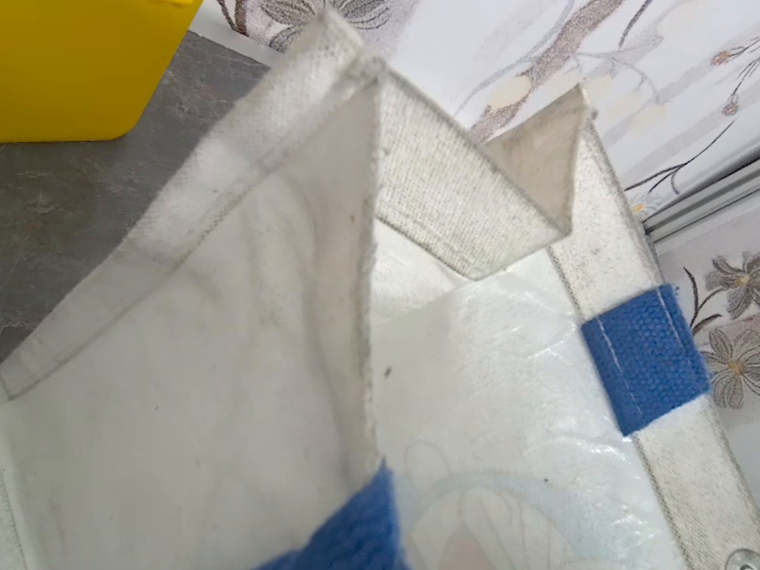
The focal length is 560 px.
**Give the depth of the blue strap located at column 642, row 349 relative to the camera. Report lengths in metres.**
0.195 m

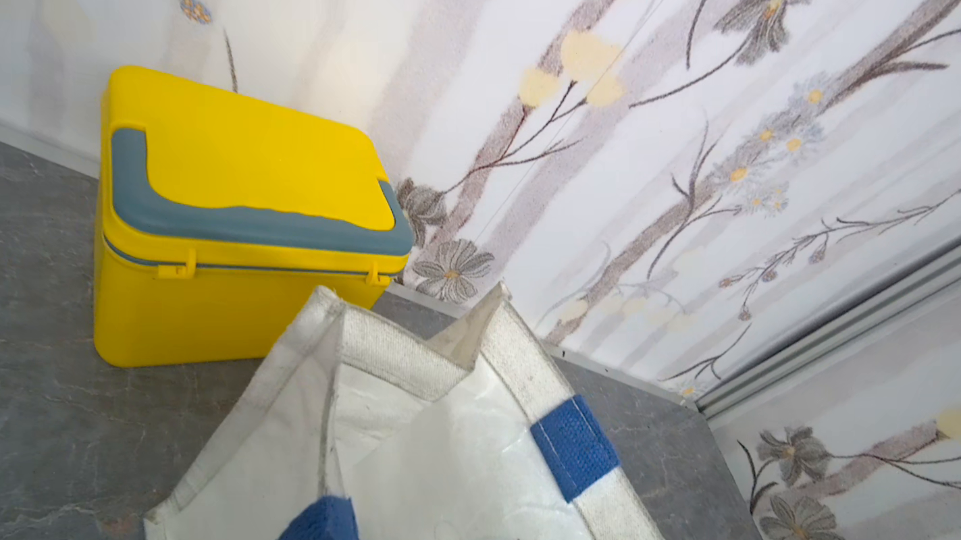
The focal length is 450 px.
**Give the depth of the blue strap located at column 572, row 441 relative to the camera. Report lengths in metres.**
0.242 m

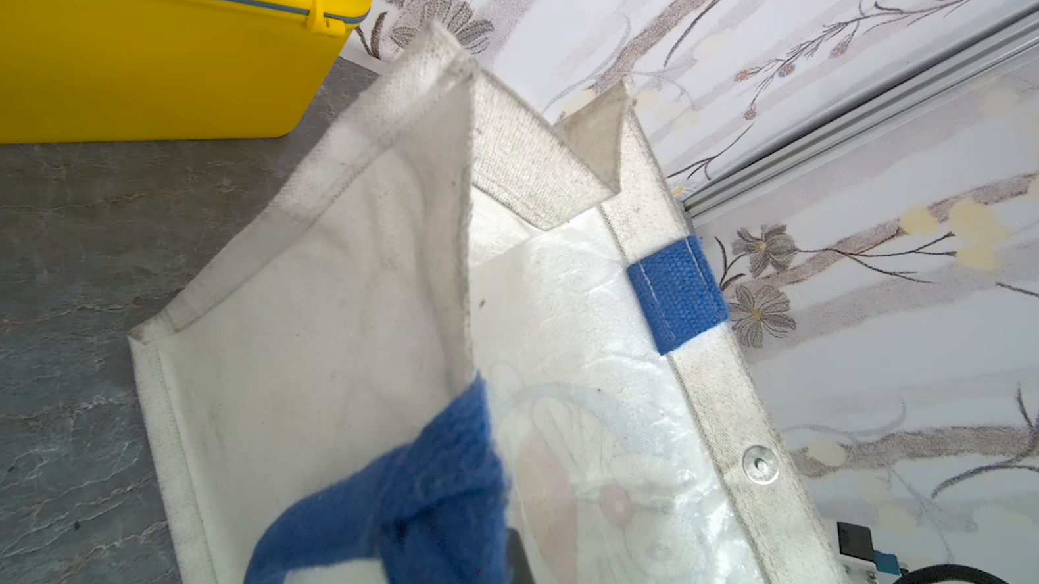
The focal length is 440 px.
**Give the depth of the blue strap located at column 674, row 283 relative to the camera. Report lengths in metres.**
0.201 m

